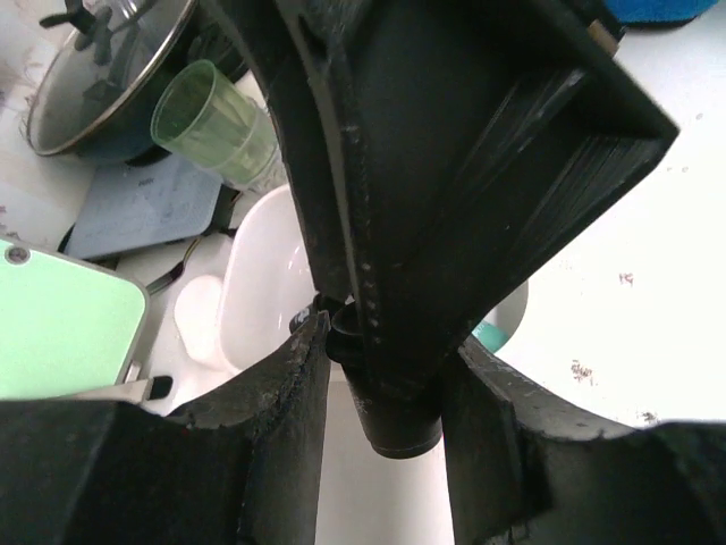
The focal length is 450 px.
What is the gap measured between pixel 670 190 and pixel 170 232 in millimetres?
441

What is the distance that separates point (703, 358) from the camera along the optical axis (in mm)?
240

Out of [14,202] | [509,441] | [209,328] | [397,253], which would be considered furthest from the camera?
[14,202]

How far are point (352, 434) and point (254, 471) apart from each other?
27.9 centimetres

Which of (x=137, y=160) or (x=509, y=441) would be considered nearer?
(x=509, y=441)

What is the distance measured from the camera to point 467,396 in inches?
4.02

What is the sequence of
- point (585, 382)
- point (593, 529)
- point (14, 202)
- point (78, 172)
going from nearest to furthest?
point (593, 529) → point (585, 382) → point (14, 202) → point (78, 172)

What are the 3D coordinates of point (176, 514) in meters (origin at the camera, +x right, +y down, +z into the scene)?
(-0.019, 0.025, 0.045)

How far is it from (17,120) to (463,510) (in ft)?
2.26

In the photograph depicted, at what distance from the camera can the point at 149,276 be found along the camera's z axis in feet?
1.76

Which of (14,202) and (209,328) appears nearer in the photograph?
(209,328)

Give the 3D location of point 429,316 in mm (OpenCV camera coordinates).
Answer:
(15, 9, 99)

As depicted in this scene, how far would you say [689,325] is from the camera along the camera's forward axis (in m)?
0.25

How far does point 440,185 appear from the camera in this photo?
0.290 feet

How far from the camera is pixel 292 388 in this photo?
89mm

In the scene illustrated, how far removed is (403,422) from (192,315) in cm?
32.8

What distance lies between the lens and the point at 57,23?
1.600ft

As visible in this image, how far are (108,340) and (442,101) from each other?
0.43 meters

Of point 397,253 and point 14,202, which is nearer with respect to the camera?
point 397,253

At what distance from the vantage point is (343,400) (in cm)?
34.3

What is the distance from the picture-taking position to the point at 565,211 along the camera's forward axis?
0.296 ft

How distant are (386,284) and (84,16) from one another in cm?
59.8

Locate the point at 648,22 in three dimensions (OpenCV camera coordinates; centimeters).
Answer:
(21.5, -19.0, 33.2)
